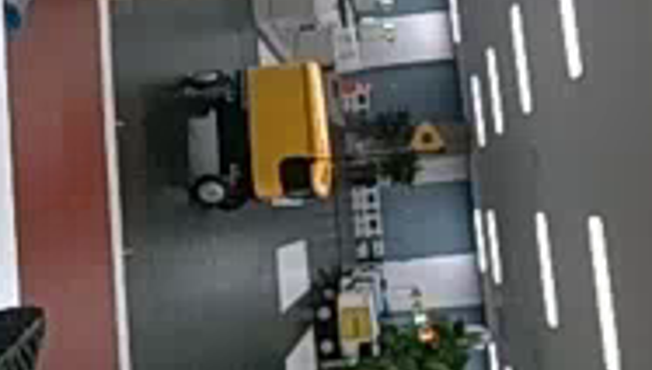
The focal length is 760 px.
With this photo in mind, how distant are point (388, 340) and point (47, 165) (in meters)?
7.16

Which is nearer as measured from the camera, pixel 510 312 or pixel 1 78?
pixel 1 78

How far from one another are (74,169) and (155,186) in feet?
2.87

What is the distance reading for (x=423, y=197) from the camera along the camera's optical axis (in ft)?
33.68

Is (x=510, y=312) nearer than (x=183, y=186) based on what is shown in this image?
No

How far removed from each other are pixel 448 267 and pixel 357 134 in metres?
2.15

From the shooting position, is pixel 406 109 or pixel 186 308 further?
pixel 406 109

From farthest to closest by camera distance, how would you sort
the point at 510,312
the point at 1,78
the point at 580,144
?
the point at 510,312, the point at 580,144, the point at 1,78

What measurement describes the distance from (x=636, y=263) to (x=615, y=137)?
0.90m

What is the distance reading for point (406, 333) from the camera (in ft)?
30.26

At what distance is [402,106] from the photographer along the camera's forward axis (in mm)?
10277

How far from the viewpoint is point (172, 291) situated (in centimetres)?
375.3

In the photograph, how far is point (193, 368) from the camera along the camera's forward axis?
3943 millimetres

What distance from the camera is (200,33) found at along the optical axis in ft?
15.39

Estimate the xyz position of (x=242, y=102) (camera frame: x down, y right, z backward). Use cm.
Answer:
(-46.3, -46.7, -421.6)

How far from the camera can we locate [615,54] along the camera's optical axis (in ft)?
17.08

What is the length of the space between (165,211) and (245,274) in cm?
172.8

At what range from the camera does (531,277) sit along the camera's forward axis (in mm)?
9329

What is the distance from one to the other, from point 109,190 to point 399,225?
7493 millimetres

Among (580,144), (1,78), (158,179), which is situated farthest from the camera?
(580,144)

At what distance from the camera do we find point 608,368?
6.33m

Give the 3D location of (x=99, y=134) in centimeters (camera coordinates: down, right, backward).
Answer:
(-20.2, -88.8, -297.2)

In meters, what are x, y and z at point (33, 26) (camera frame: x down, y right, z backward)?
(-0.524, -0.964, -2.466)
